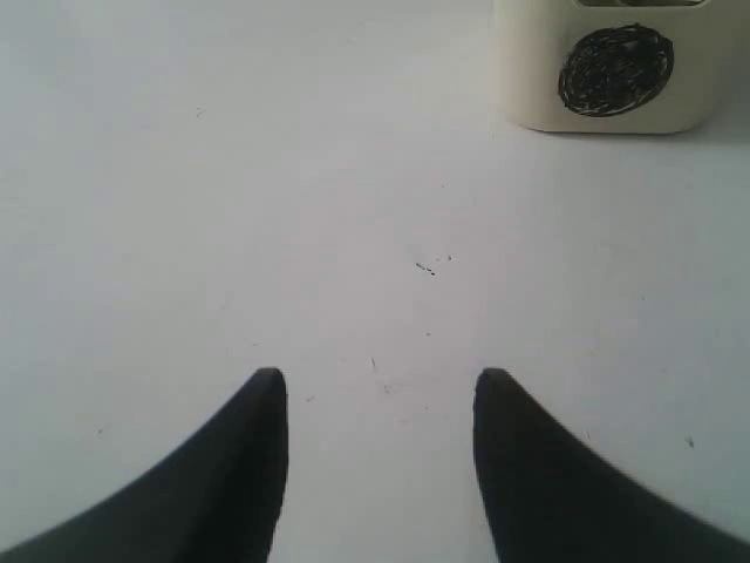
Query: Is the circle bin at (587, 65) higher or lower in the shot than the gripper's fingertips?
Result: Higher.
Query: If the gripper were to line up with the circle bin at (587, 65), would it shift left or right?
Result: Right.
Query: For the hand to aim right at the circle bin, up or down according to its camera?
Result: Up.
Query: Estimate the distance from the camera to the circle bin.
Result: About 14.5 inches.
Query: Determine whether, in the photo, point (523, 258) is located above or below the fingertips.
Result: Above.
